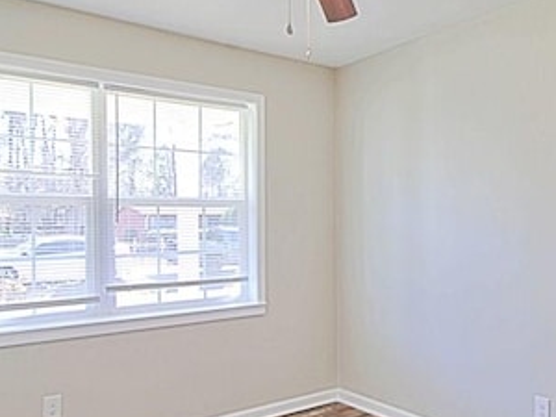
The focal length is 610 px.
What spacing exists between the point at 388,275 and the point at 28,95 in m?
2.23

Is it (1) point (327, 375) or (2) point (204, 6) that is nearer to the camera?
(2) point (204, 6)

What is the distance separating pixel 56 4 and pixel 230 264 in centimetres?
172

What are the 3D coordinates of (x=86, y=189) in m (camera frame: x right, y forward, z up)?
(-1.00, 3.50, 0.09)

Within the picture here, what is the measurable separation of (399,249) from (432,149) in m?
0.67

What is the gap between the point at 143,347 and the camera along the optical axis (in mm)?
3577

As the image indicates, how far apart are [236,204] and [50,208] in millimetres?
1088

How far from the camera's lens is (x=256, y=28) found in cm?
354

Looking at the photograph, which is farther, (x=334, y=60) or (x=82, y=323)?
(x=334, y=60)

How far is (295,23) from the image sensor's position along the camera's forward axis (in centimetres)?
338

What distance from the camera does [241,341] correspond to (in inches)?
154

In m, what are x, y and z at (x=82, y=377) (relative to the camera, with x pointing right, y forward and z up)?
(-1.01, 3.40, -0.89)

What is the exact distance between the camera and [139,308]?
3.66 m

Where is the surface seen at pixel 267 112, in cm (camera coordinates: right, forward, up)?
(-5, 404, 62)

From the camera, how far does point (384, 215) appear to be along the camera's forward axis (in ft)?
12.7

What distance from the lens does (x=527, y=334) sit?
2883mm

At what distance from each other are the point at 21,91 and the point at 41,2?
45cm

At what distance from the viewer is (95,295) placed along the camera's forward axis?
351 centimetres

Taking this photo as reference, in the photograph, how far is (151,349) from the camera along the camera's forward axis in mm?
3598

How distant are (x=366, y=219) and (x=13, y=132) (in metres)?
2.06
